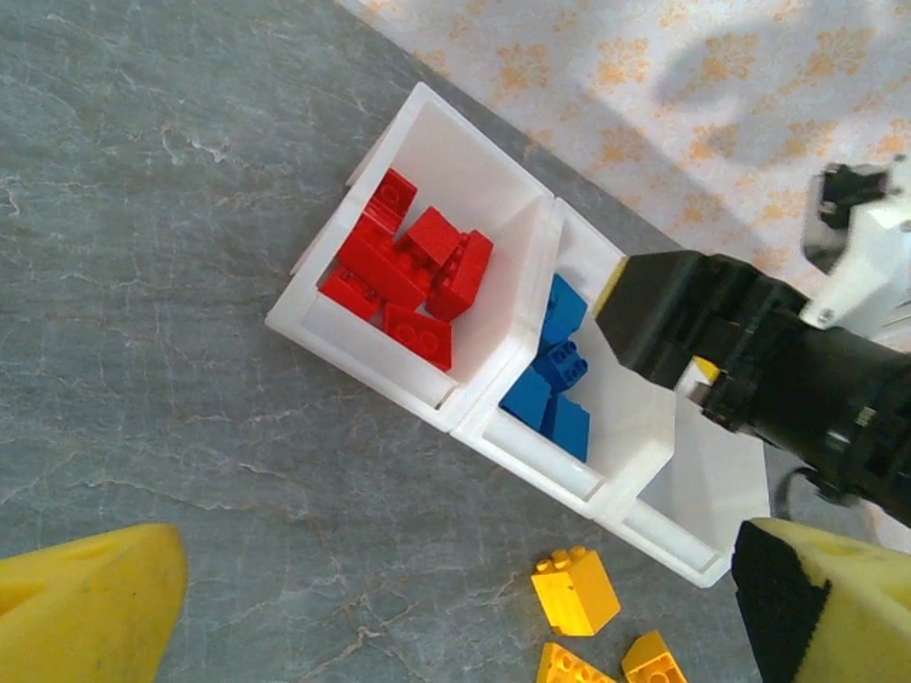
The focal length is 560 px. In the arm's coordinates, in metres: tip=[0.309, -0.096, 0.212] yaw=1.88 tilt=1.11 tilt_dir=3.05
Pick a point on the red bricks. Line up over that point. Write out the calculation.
Red bricks: at (413, 269)
Where the gripper would land: (168, 614)
Error right in the image ≈ 0.093 m
Error up in the image ≈ 0.200 m
Image right, in the arm's axes = (cos(yaw), sin(yaw)) = (cos(1.88), sin(1.88)) = (-0.304, 0.953)
Image up, in the arm's axes = (-sin(yaw), cos(yaw)) = (-0.953, -0.304)
Move = error right × image right + error up × image up = 0.093 × (-0.304, 0.953) + 0.200 × (-0.953, -0.304) = (-0.219, 0.028) m
Target = tip + move = (0.309, -0.096) + (-0.219, 0.028) = (0.090, -0.068) m
Distance to move = √((-0.219)² + 0.028²) = 0.221 m
Lined up to begin with (within 0.02 m)? 0.221 ≥ 0.02, so no
